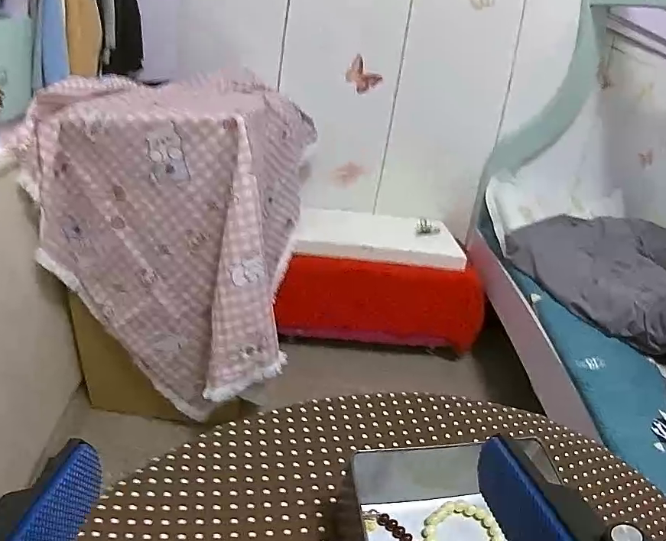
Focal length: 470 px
Of the spot at column 76, row 137 and the spot at column 128, row 447, the lower depth value goes to the spot at column 76, row 137.
Of the pair the spot at column 112, row 438 and the spot at column 254, row 149, the one farther out is the spot at column 112, row 438.
Of the spot at column 507, row 231 and the spot at column 118, row 364, the camera is farther from the spot at column 507, row 231.
The spot at column 265, row 154 has a depth from the camera of 110.9 centimetres.
The vector from the spot at column 118, row 364 to the spot at column 265, row 154 has a length of 64.3 centimetres.
distance from the spot at column 76, row 137 to the spot at column 507, row 231 is roughly 126.9 centimetres
